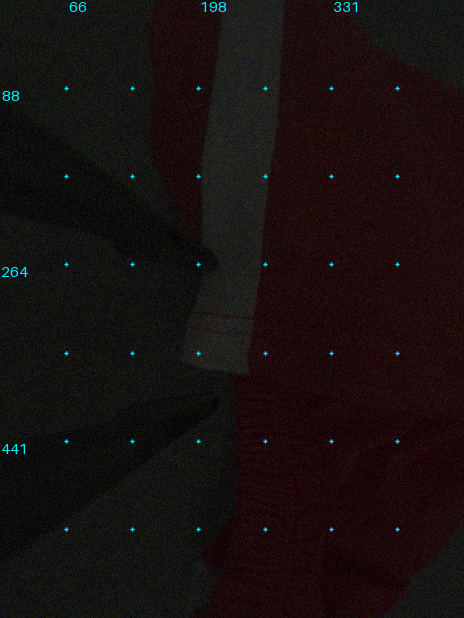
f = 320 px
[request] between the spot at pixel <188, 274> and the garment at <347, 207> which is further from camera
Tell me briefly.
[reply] That would be the spot at pixel <188, 274>.
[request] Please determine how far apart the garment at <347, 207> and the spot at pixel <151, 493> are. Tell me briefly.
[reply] About 0.111 m apart.
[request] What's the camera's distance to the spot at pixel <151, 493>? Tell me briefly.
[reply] The spot at pixel <151, 493> sits about 0.104 m away.
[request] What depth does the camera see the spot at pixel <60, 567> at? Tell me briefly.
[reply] Maybe 0.096 m.
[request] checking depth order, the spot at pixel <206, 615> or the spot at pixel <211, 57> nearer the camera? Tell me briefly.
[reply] The spot at pixel <206, 615>, it seems.
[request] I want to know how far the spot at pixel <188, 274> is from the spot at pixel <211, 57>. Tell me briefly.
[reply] 0.069 m or so.
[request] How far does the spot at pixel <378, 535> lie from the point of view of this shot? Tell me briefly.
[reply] 0.083 m or so.
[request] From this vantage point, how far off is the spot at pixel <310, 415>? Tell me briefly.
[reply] Roughly 0.090 m.
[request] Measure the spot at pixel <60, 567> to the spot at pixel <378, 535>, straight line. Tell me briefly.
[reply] About 0.101 m.
